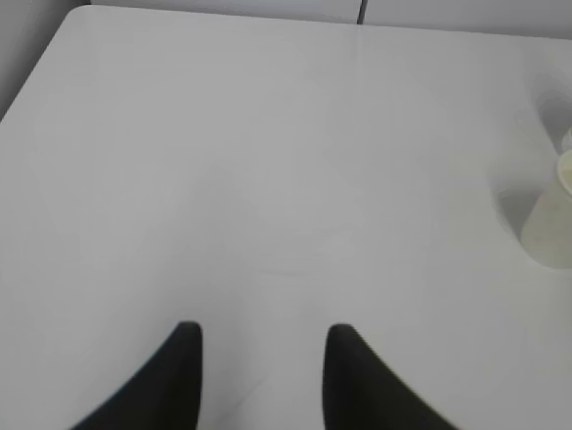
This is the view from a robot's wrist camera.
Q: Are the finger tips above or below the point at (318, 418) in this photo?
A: Above.
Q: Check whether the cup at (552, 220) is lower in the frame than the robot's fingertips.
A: No.
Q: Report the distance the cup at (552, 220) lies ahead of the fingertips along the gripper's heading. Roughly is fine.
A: 271 mm.
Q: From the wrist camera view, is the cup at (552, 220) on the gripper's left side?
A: No.
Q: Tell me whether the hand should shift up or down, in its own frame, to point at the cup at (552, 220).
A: Down.
